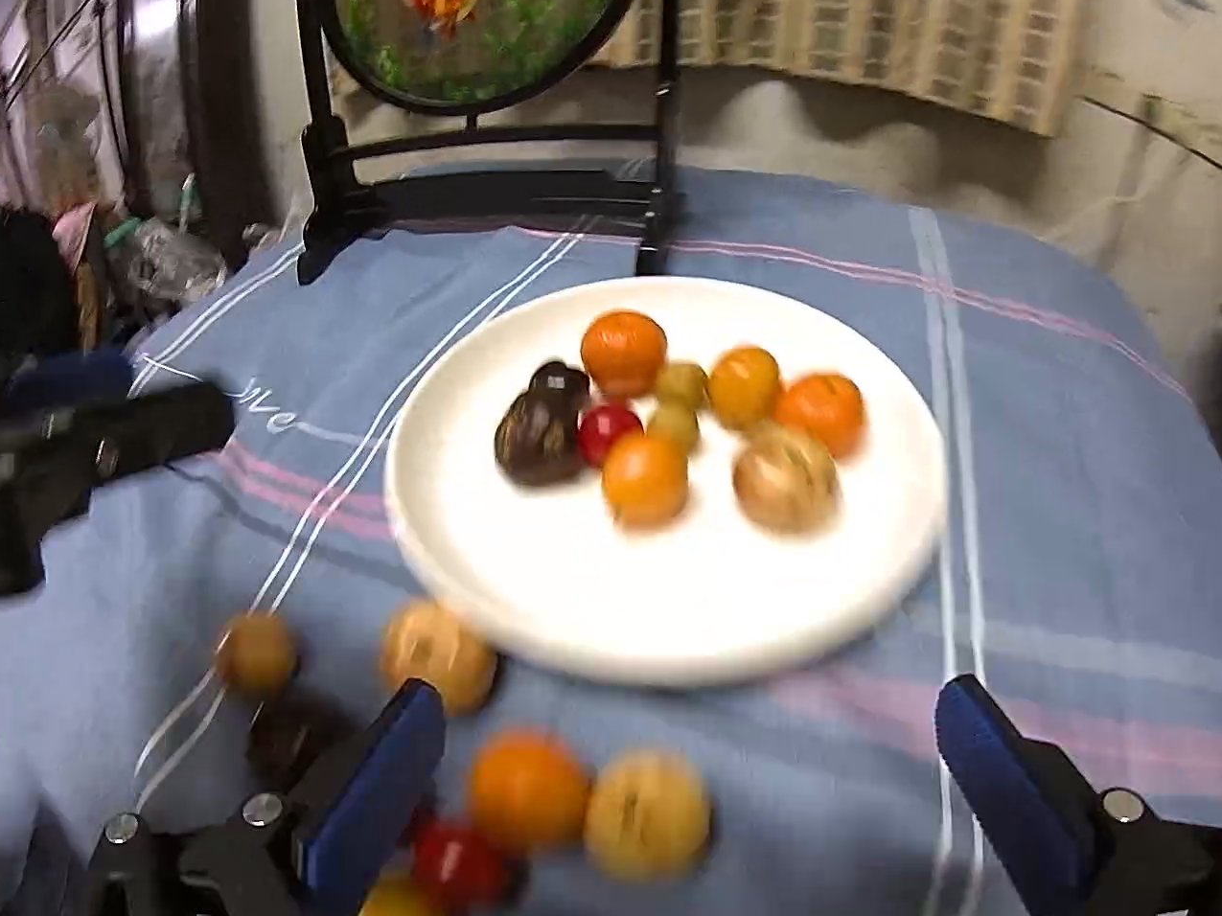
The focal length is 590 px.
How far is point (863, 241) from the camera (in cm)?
44.3
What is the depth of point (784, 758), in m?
0.190
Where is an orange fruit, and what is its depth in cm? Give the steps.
Location: (624, 349)
Edges: (581, 354), (665, 354)
Span in the image = 665 - 581 = 84 px
Real span ≈ 4.3 cm
Distance from the camera = focal length × real span / span in the image = 590 × 4.3 / 84 = 30.2 cm
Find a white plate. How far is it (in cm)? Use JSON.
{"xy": [703, 600], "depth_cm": 23.2}
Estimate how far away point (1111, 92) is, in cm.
61.6
